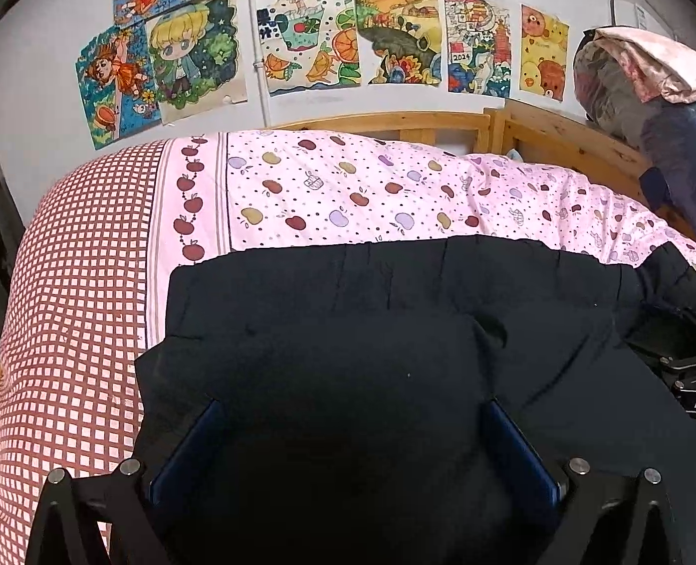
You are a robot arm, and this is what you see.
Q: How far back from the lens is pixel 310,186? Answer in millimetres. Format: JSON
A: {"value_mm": 297}
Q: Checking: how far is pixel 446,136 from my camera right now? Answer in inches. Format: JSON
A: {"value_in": 33.9}
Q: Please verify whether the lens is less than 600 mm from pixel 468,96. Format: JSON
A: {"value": false}
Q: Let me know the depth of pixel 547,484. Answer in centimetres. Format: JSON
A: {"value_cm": 5.5}
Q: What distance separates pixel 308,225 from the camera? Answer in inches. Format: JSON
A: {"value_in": 10.8}
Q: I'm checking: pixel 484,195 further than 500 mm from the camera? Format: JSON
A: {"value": false}
